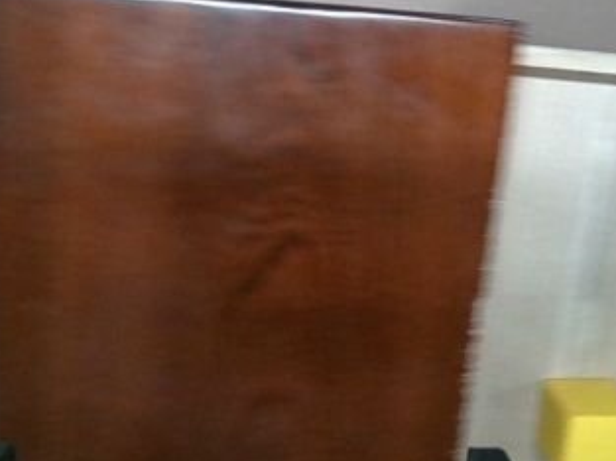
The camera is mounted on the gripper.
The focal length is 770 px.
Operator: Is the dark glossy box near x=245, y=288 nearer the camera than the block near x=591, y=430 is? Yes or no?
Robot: Yes.
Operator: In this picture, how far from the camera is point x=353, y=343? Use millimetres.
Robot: Measured from the camera, point x=353, y=343 is 405 mm away.
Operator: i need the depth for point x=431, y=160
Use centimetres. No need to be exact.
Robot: The depth of point x=431, y=160 is 38 cm.
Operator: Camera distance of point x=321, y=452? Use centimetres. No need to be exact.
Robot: Measured from the camera, point x=321, y=452 is 42 cm away.
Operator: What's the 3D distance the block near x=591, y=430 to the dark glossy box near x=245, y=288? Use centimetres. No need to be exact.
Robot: Between the block near x=591, y=430 and the dark glossy box near x=245, y=288, the distance is 24 cm.
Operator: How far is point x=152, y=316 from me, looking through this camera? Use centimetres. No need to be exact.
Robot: Point x=152, y=316 appears at a camera distance of 40 cm.
